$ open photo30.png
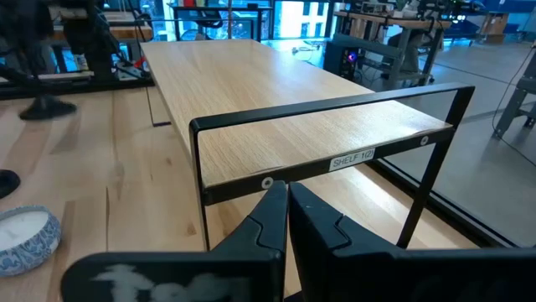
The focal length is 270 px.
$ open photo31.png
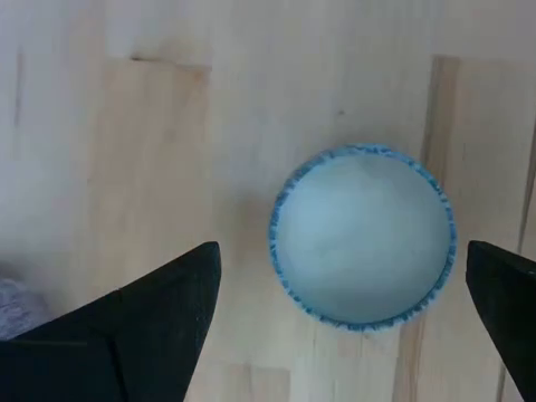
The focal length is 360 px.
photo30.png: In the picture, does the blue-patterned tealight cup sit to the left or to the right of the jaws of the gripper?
Left
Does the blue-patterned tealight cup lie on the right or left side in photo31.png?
Right
